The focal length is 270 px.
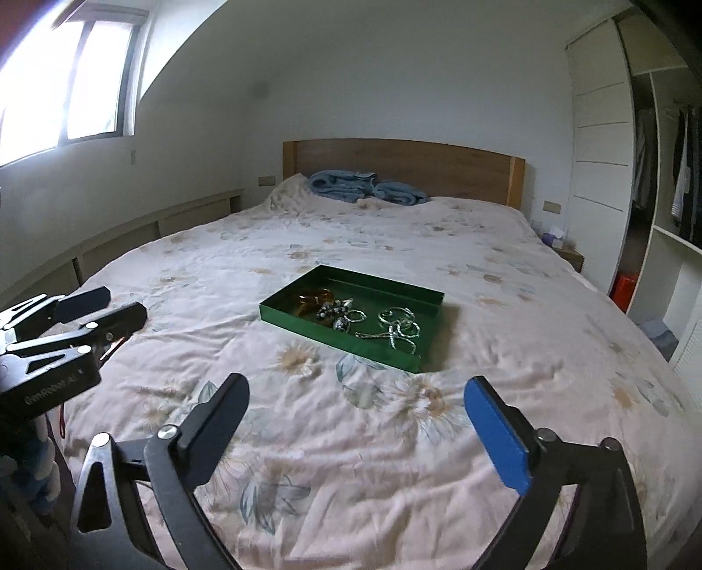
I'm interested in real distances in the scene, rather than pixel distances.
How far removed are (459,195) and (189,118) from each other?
6.653 ft

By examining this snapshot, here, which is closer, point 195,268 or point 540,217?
point 195,268

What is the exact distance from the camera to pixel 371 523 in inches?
7.41

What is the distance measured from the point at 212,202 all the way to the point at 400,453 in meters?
2.175

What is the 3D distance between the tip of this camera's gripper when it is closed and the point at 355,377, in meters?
0.252

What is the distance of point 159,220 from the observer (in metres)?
1.347

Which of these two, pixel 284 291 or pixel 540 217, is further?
pixel 540 217

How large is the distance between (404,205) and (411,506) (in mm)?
1576

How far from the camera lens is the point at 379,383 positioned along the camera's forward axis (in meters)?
0.360

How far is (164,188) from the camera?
1.316 meters

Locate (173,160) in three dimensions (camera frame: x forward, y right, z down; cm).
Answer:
(130.5, -122.2, -91.3)

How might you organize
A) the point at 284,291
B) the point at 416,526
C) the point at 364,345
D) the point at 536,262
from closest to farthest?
1. the point at 416,526
2. the point at 364,345
3. the point at 284,291
4. the point at 536,262

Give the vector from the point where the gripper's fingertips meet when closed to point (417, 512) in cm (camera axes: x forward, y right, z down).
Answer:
(6.7, 5.7, 17.0)

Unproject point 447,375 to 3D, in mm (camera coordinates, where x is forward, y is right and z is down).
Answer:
(367, 130, 112)

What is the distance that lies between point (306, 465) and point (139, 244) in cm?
168.8

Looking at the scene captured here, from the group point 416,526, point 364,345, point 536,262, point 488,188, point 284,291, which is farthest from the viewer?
point 488,188

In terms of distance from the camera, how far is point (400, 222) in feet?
4.269

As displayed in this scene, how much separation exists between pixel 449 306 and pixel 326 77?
213.4 cm

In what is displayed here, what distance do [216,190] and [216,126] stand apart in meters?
0.549

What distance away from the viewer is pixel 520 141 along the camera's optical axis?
1516 mm

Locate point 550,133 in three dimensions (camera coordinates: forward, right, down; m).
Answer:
(1.403, 1.497, -1.286)

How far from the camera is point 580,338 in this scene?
43.3 cm

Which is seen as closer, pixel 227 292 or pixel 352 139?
pixel 227 292

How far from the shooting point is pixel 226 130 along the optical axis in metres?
1.704

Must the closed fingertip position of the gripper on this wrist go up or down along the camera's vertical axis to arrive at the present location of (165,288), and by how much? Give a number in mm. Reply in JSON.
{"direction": "up", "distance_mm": 64}

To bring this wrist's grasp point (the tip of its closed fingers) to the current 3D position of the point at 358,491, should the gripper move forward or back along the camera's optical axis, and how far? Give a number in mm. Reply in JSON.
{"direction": "forward", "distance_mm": 90}

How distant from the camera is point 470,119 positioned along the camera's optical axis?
5.077ft
